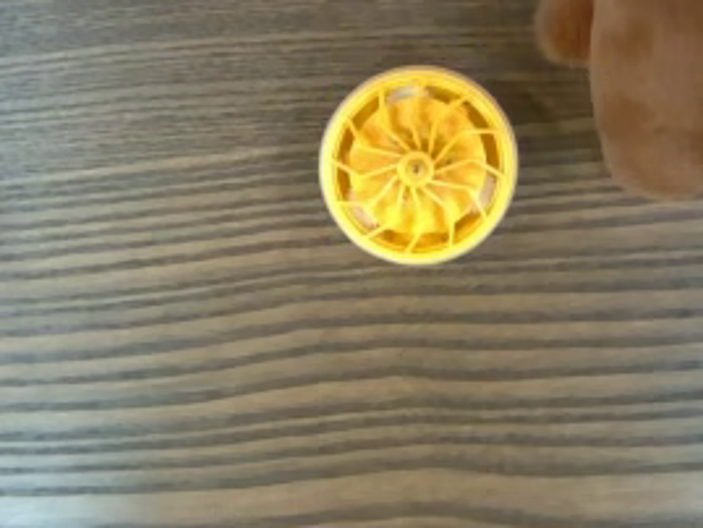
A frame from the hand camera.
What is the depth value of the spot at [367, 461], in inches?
10.3 in
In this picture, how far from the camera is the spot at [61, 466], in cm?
27.0 cm
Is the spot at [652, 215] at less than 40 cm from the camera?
yes
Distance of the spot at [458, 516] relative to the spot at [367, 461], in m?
0.033 m
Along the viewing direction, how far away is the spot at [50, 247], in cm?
25.9 cm
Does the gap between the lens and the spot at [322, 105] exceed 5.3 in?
yes
